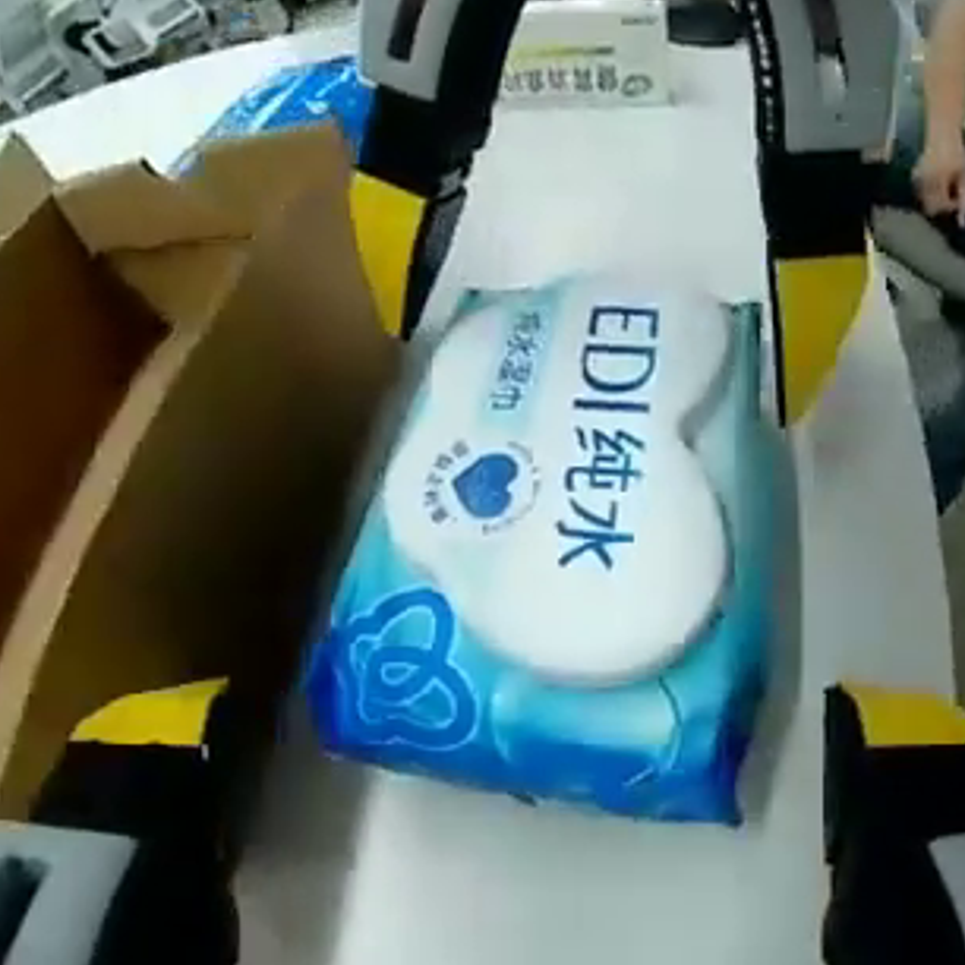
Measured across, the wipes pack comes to 88 mm.
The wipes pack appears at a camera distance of 121 mm.
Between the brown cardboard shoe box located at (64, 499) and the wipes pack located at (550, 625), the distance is 225 mm.
